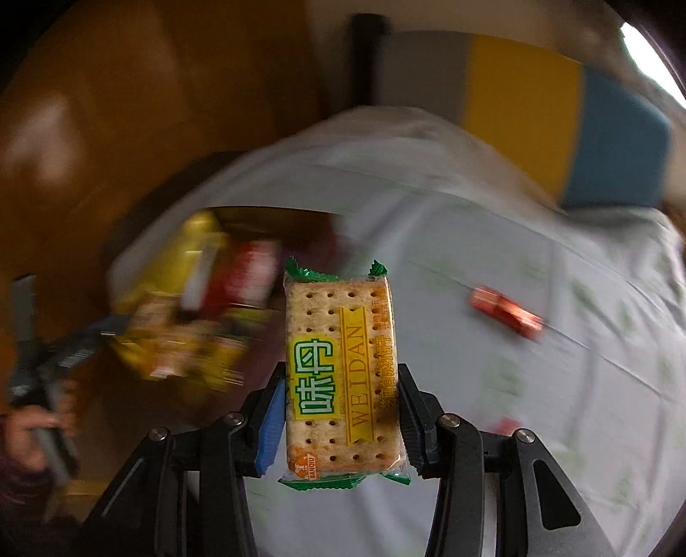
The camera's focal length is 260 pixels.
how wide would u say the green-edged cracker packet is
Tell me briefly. About 4.5 cm across.
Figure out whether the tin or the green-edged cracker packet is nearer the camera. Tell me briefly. The closer one is the green-edged cracker packet.
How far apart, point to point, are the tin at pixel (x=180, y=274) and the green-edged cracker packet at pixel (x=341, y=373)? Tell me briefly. Approximately 38.3 cm.
